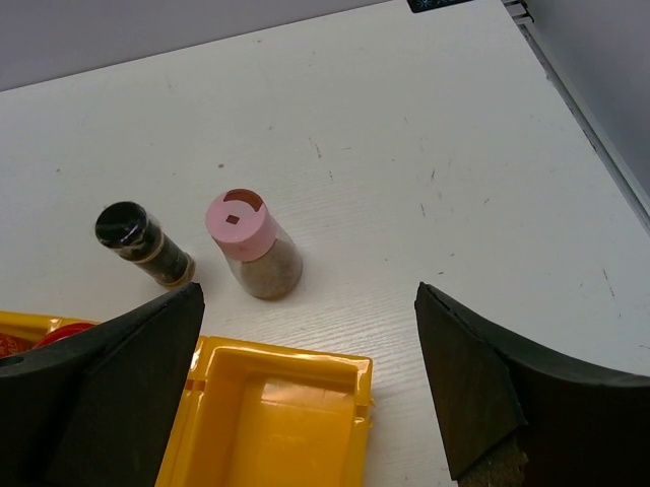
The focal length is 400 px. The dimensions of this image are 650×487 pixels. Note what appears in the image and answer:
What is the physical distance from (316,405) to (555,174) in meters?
0.322

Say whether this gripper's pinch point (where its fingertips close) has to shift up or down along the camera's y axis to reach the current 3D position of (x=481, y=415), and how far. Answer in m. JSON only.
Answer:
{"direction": "down", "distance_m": 0.020}

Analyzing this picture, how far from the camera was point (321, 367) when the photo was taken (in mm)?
272

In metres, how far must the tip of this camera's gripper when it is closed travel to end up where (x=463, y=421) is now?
0.070

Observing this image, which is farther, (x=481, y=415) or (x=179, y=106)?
(x=179, y=106)

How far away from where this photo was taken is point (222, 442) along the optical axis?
30.4 cm

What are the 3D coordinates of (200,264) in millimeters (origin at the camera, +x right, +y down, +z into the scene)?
(-126, 15, 403)

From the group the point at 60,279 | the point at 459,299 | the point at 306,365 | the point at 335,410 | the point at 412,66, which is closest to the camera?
the point at 306,365

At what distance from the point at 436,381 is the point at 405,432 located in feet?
0.722

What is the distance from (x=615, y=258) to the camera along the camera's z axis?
35.3 centimetres

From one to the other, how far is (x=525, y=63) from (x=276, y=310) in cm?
40.6

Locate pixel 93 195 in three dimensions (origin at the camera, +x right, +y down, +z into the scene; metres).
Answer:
(-0.268, -0.063, 0.457)

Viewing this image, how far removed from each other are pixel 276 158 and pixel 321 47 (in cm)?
18.4

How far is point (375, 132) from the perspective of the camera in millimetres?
447

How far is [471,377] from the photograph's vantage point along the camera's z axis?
0.308 ft

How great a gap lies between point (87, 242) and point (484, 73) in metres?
0.491

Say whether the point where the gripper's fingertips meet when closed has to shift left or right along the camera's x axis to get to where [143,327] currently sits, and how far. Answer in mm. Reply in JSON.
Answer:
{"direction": "left", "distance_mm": 40}

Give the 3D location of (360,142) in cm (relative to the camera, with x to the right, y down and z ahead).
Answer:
(3.9, -11.9, 44.4)

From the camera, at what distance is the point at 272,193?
16.85 inches

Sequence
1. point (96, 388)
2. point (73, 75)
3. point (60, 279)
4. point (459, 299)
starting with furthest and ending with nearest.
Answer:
point (73, 75) → point (60, 279) → point (459, 299) → point (96, 388)

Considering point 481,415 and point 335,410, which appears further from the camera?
point 335,410

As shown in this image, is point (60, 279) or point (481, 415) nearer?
point (481, 415)

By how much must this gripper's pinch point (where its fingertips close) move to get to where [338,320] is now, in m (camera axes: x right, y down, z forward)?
(0.018, 0.047, 0.212)

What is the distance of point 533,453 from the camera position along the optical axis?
67mm

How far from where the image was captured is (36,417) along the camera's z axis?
0.211 ft

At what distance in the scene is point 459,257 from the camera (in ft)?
1.221

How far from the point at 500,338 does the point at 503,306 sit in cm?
28.1
